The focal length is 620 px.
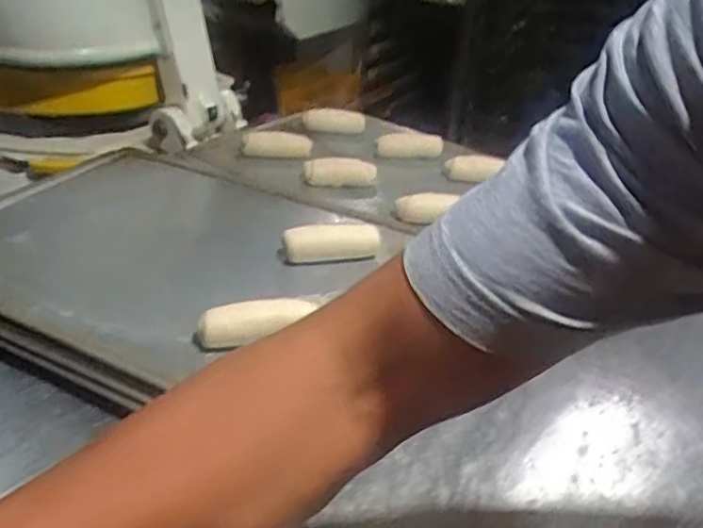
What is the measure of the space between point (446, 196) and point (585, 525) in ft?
1.47

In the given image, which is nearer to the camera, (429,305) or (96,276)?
(429,305)

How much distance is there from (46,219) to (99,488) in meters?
0.55

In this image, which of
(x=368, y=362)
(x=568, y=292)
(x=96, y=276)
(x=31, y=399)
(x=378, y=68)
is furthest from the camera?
(x=378, y=68)

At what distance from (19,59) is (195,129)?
31.6 centimetres

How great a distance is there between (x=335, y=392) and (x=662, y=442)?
1.214 ft

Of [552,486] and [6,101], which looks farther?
[6,101]

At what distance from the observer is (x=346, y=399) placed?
25.6 cm

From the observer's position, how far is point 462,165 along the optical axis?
0.87 meters

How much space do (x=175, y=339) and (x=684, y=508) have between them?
405 millimetres

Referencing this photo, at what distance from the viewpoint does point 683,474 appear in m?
0.48

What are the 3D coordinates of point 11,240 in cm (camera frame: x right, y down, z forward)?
(-35.6, -2.4, 65.0)

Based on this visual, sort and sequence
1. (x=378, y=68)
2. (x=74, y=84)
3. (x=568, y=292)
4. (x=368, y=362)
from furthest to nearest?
(x=378, y=68) → (x=74, y=84) → (x=368, y=362) → (x=568, y=292)

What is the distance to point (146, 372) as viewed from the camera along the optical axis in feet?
1.56

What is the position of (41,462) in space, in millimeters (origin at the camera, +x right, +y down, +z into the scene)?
(-223, 143, 447)

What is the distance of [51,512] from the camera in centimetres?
22.0

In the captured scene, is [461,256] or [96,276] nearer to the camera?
[461,256]

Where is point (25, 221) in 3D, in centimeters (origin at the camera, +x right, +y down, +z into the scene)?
(-35.9, -4.7, 68.4)

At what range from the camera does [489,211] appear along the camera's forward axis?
0.24 meters

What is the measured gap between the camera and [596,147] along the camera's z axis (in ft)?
0.73

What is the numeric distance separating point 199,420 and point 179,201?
1.736ft

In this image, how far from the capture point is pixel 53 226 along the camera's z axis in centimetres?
69.4

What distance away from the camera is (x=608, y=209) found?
22.0 cm
